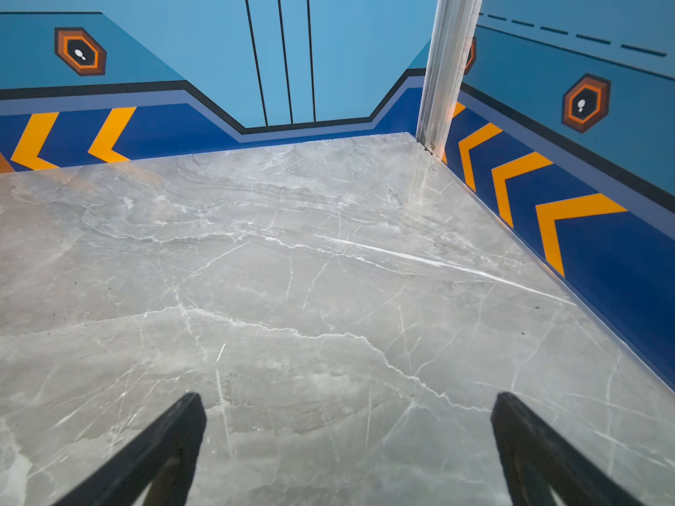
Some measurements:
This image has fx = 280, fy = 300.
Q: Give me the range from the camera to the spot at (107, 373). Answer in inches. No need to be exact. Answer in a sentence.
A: The spot at (107, 373) appears at a camera distance of 8 inches.
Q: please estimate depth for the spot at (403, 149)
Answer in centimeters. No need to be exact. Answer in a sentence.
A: The spot at (403, 149) lies at roughly 42 centimeters from the camera.
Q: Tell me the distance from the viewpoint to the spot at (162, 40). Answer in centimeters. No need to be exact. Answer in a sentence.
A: Relative to the camera, the spot at (162, 40) sits at a depth of 34 centimeters.
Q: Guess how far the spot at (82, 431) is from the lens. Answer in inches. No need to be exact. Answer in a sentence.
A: The z-distance from the camera to the spot at (82, 431) is 7 inches.
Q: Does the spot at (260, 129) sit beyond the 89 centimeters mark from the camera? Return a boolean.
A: False
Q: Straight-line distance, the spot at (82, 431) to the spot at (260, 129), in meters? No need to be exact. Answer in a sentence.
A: The actual distance between the spot at (82, 431) and the spot at (260, 129) is close to 0.37 meters.
